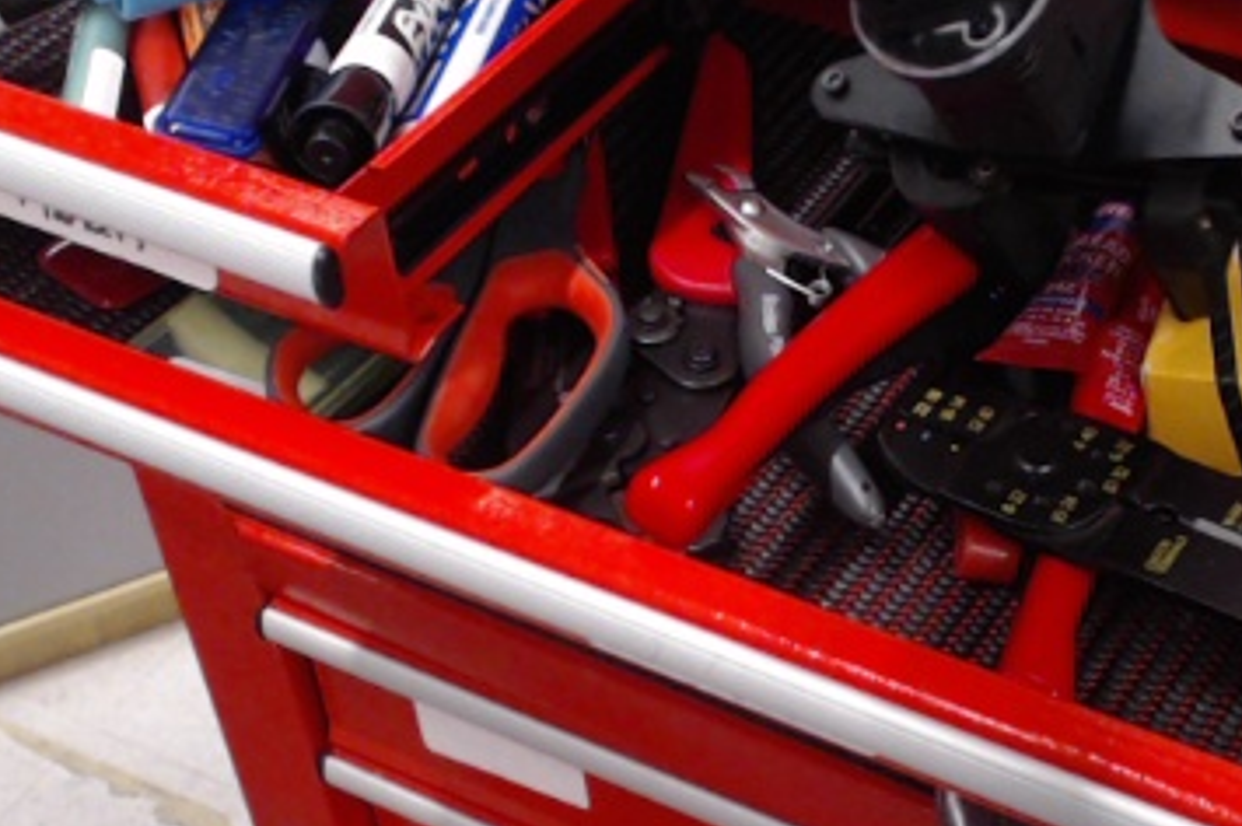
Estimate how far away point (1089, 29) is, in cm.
40.8
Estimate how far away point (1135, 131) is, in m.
0.415
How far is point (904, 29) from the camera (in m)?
0.382
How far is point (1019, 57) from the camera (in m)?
0.381
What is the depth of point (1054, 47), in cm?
39.6
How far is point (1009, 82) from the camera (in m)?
0.394
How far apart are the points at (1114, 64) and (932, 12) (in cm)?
5.7
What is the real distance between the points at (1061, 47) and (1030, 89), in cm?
1.1
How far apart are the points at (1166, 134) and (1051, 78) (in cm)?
2.9
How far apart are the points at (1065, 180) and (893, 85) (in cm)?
4.1
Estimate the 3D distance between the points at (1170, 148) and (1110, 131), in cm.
1.3
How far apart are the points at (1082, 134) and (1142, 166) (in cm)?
1.3
